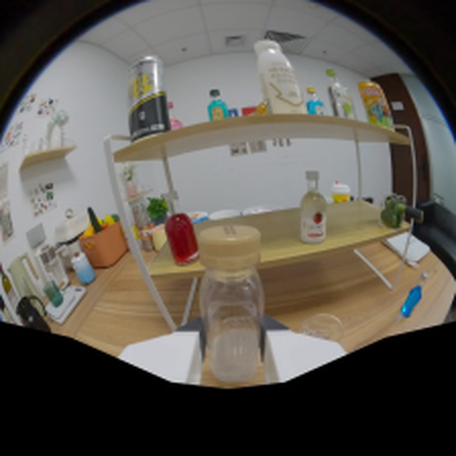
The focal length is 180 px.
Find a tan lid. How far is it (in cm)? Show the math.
Pixel: (231, 247)
Edges: (200, 248), (259, 248)
Size in pixels = 259 - 200 = 59 px
Real size ~ 3.0 cm
Distance = focal length * real size / size in pixels = 180 * 3.0 / 59 = 9.2 cm
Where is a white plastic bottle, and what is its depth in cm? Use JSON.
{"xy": [281, 90], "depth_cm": 15.9}
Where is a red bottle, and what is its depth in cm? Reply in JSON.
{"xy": [180, 231], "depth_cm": 22.1}
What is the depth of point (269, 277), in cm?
42.4
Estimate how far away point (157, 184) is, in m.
2.001
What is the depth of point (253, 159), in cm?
189.4
